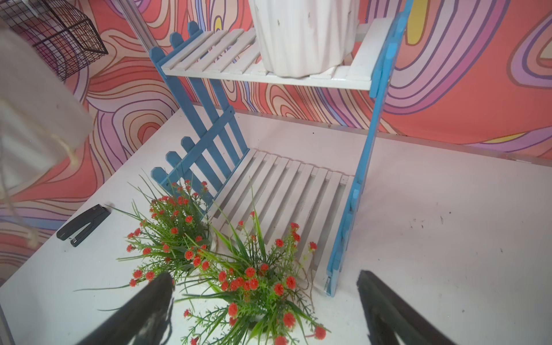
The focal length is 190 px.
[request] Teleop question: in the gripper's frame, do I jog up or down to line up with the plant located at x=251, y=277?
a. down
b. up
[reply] a
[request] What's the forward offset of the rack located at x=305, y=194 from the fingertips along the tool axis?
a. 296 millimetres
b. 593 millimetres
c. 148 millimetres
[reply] a
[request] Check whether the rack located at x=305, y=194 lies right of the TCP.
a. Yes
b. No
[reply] a
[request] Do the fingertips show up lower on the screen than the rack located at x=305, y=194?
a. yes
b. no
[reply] a
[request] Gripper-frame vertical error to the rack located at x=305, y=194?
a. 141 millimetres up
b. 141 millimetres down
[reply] b
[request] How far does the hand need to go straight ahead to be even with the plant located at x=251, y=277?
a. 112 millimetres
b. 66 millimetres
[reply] b
